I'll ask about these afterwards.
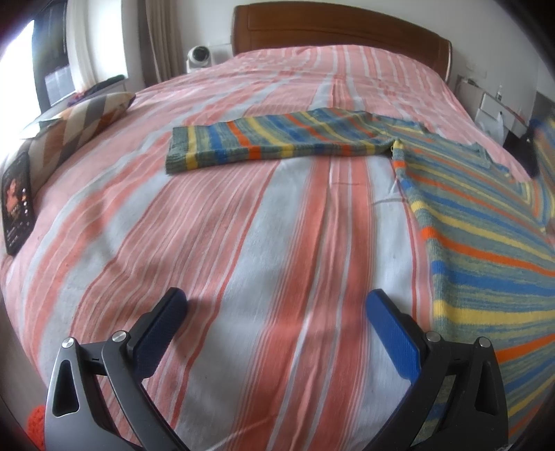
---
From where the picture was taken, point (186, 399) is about 6 cm away.
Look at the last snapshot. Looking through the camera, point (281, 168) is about 16 cm away.
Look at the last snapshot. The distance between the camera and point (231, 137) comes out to 19 cm.
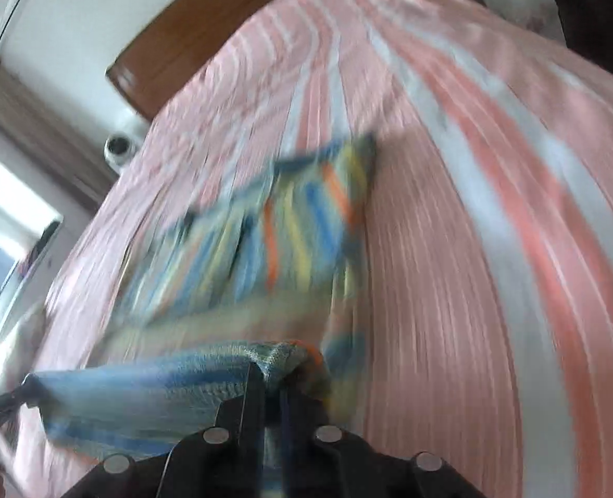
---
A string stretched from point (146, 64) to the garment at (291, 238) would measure 182 cm.
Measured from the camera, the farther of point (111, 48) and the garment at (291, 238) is point (111, 48).
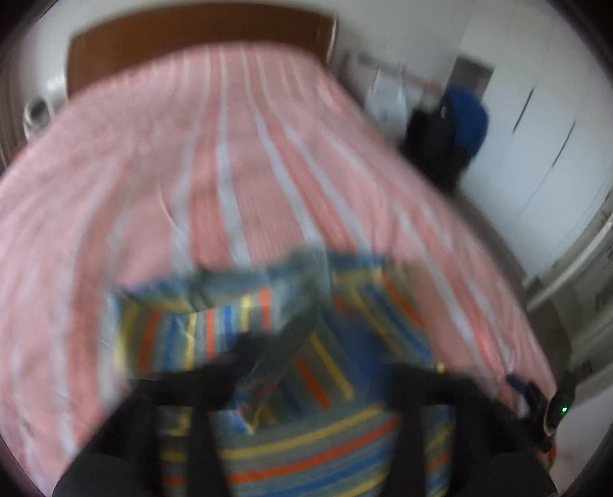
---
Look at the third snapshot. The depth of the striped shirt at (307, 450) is 16 cm.
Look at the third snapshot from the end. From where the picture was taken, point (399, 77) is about 87 cm away.
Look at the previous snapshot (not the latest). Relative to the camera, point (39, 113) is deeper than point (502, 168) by 140 cm.
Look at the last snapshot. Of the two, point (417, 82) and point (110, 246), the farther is point (417, 82).
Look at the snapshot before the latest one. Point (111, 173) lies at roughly 209 cm from the camera.
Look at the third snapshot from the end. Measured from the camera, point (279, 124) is 22 cm away.
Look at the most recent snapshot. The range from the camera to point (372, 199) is 42 cm.
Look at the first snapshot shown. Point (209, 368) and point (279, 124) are 23 cm apart.
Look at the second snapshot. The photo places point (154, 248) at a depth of 47 cm.
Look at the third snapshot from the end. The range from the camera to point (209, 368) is 7 cm.
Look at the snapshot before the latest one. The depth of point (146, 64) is 146 cm.
